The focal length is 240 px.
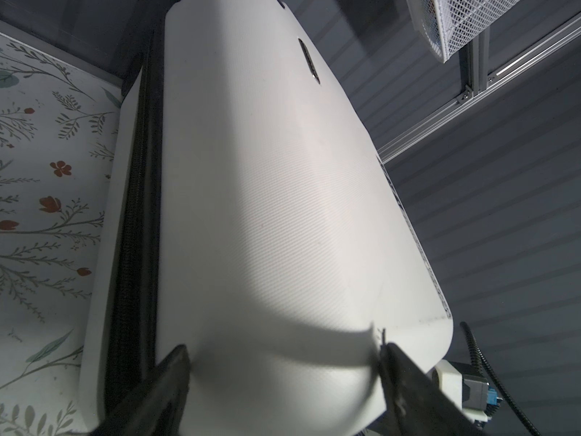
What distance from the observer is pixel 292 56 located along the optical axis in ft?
0.566

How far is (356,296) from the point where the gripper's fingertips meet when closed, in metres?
0.037

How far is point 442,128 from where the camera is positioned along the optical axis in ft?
2.391

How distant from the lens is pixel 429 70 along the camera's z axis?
56.7cm

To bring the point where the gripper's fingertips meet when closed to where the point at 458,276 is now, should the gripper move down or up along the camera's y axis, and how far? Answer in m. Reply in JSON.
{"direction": "down", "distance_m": 0.096}

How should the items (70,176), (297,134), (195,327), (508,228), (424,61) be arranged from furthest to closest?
(508,228) → (424,61) → (70,176) → (297,134) → (195,327)

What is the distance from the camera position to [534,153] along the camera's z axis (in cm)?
60.5

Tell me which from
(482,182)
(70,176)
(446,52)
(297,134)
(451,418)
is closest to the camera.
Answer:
(451,418)

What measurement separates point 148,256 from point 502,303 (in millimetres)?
791

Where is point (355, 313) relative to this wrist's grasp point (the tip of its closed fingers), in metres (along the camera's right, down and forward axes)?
(0.028, -0.017, 0.002)

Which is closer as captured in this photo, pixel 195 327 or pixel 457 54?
pixel 195 327

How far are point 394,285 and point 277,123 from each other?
101 mm

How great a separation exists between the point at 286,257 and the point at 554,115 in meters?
0.831

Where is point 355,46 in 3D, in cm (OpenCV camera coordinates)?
(11.9, -29.4, 45.3)

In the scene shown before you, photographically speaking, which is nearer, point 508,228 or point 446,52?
point 446,52

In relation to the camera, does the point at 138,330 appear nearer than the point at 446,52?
Yes

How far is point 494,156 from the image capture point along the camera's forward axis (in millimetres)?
651

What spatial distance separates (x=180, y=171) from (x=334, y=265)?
8.6cm

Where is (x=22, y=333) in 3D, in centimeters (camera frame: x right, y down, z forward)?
(-19.4, 7.8, 17.1)

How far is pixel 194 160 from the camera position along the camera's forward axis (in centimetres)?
11.7

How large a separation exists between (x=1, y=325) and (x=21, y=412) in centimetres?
5.6

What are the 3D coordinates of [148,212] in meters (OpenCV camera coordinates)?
(-0.074, -0.003, 0.125)

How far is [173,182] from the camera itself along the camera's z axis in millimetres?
122

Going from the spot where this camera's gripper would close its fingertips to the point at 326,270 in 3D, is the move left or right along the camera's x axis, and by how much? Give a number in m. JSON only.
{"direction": "right", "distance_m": 0.017}

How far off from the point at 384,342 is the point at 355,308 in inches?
0.79

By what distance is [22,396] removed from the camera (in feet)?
0.520

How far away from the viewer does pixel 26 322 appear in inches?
6.86
